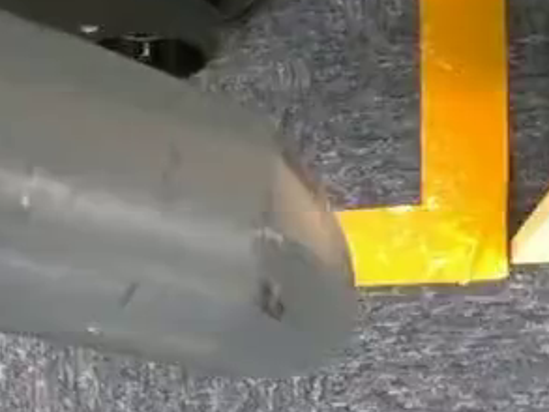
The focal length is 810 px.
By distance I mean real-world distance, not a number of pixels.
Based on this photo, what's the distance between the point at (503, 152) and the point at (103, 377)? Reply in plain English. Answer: The estimated distance from the point at (103, 377) to the point at (503, 152) is 371 mm.
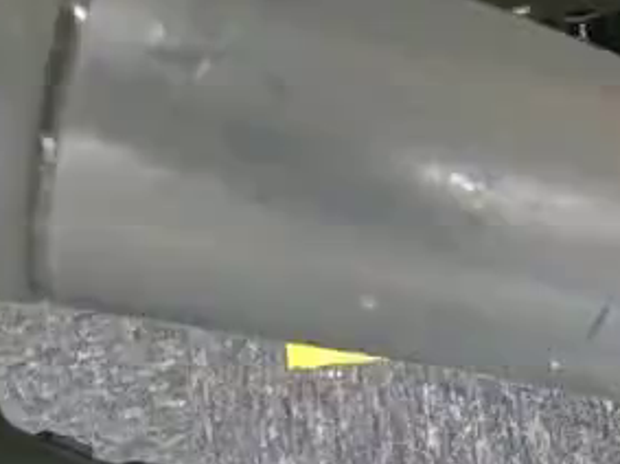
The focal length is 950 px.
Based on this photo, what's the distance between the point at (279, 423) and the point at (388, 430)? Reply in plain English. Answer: The estimated distance from the point at (388, 430) to the point at (279, 423) is 99 mm.
